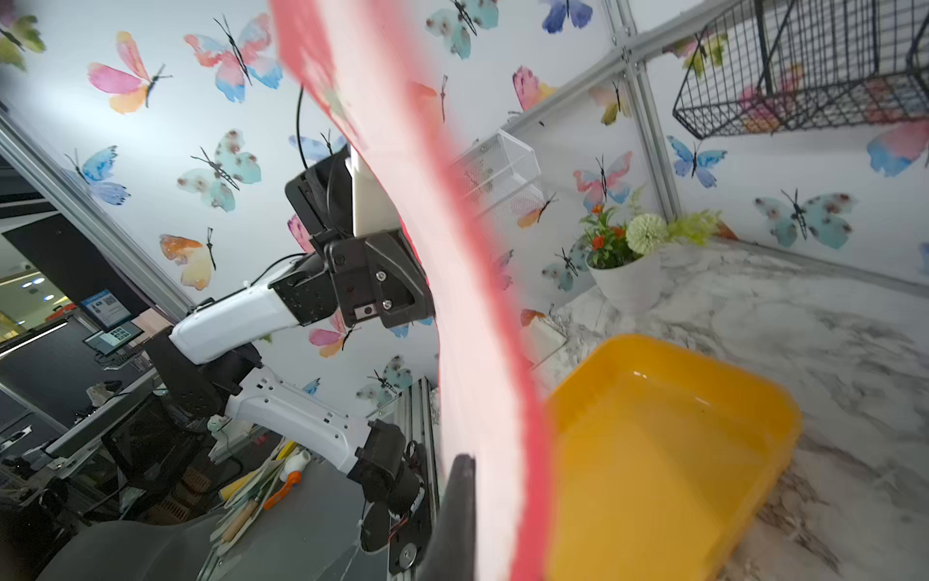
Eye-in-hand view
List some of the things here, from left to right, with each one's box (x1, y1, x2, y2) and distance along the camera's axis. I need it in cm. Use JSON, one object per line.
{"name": "yellow plastic tray", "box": [547, 335, 801, 581], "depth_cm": 41.1}
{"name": "white potted plant", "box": [581, 206, 721, 313], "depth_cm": 59.9}

